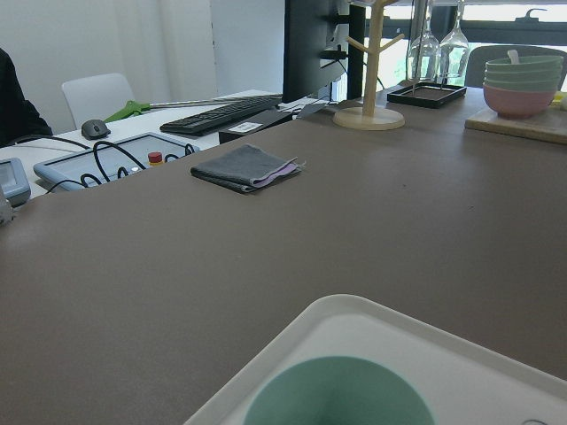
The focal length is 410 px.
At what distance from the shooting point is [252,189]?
21.94 inches

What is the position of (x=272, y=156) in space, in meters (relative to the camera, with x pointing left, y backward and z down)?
(0.018, -0.655, -0.093)

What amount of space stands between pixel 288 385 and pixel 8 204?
16.71 inches

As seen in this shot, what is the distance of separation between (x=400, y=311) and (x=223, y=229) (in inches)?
8.55

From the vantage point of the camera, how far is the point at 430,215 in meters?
0.488

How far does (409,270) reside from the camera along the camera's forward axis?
39.1cm

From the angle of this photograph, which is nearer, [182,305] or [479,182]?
[182,305]

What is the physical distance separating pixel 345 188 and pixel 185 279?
10.58 inches

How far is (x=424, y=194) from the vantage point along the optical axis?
54.1cm

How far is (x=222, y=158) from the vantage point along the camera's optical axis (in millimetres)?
637

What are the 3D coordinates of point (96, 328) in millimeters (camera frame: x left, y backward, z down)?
(150, -329, 91)

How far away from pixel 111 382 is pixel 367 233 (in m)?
0.287

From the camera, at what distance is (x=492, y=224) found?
46.5 cm

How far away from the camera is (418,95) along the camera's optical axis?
1.010 metres

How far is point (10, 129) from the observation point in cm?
131.7

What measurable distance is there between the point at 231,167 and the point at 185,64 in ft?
5.819

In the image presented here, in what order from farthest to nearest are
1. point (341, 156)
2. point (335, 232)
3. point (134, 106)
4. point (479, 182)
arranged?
1. point (134, 106)
2. point (341, 156)
3. point (479, 182)
4. point (335, 232)

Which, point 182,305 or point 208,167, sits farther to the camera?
point 208,167

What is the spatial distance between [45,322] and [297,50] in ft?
2.335

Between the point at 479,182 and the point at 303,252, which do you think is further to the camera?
the point at 479,182

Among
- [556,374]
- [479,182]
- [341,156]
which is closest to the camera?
[556,374]

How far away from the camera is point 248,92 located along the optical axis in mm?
1576

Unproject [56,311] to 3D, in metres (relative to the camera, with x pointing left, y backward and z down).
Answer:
(0.193, -0.348, 0.082)
